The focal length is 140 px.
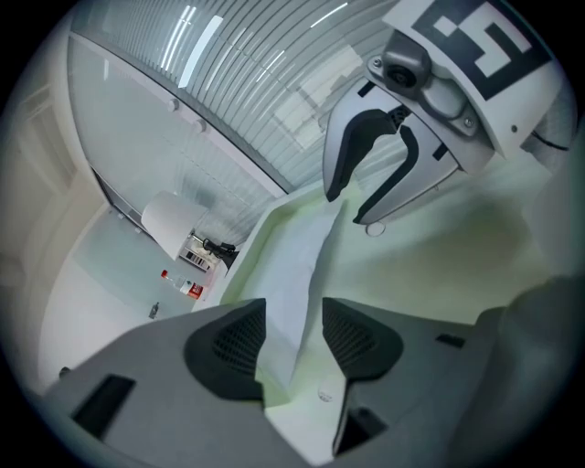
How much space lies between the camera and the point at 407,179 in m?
0.08

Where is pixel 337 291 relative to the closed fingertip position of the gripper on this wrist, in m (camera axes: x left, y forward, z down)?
(-0.048, 0.050, 0.020)

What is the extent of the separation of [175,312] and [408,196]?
1969 mm

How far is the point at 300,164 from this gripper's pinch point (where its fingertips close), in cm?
27.7

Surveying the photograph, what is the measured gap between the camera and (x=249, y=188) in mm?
370

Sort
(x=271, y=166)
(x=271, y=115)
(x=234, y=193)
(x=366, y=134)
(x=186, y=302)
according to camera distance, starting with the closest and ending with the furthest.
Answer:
(x=366, y=134), (x=271, y=115), (x=271, y=166), (x=234, y=193), (x=186, y=302)

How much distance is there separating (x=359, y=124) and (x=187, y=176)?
49.9 centimetres

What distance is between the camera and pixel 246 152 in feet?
0.93

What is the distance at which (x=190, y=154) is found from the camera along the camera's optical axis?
0.31 m

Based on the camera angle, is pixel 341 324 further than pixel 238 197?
No

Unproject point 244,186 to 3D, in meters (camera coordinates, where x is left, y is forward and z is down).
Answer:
(0.137, 0.368, -0.128)

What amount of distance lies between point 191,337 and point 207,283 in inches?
31.44

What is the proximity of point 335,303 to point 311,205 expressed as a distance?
9.26 inches

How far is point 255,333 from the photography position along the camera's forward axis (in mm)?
77

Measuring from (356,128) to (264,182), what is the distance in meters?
0.27

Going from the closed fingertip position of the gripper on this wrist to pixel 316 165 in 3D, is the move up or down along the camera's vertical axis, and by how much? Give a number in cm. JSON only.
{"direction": "up", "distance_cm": 20.1}

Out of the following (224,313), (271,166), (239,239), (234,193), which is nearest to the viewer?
(224,313)

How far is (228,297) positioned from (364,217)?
27.8cm

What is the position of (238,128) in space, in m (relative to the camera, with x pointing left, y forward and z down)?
(0.119, 0.247, -0.226)

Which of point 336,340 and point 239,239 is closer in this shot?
point 336,340

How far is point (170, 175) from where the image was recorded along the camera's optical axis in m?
0.38

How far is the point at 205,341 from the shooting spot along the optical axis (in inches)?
1.59

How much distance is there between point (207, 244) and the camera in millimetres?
440

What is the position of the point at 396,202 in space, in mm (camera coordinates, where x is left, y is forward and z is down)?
(-82, 94, -24)

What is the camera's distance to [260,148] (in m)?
0.28

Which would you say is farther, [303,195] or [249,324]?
[303,195]

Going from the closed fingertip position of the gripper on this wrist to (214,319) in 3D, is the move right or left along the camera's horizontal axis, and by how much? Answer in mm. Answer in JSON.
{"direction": "left", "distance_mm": 46}
